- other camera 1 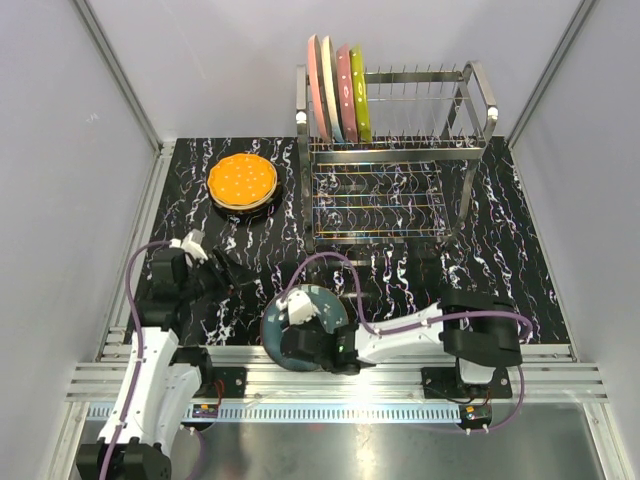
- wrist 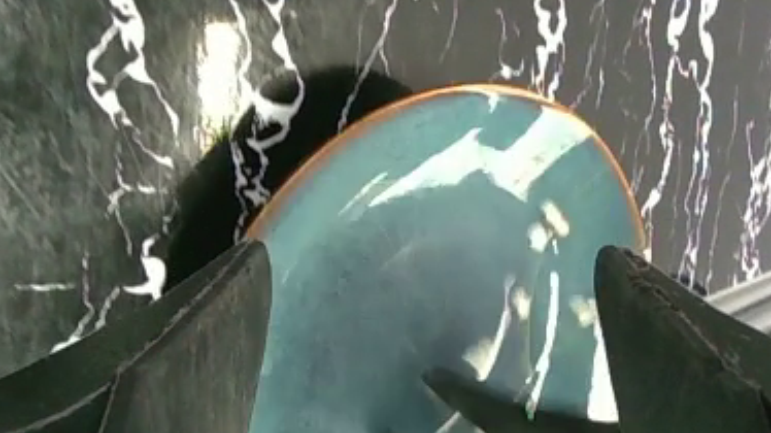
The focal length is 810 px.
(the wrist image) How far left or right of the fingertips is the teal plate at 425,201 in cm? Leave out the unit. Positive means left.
0.7

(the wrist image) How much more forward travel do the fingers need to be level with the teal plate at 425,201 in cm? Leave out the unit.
9.7

